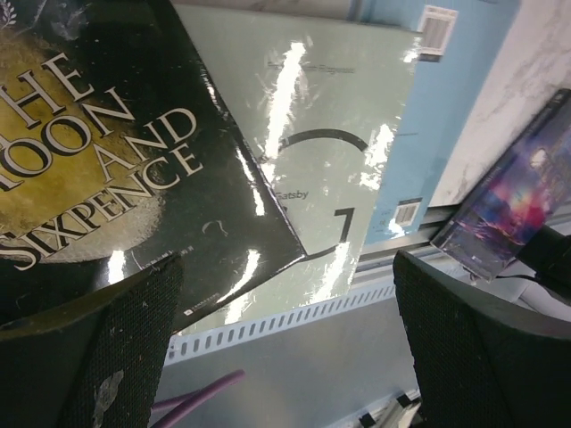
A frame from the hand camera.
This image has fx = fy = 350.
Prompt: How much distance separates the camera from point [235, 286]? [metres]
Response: Approximately 0.225 m

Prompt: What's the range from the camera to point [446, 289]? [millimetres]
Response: Approximately 101 mm

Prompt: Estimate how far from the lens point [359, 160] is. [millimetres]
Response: Approximately 233 mm

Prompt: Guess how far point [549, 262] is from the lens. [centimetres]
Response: Approximately 45.7 cm

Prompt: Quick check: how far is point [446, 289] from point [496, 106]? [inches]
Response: Approximately 12.2 in

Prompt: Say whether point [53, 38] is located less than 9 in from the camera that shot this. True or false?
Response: True

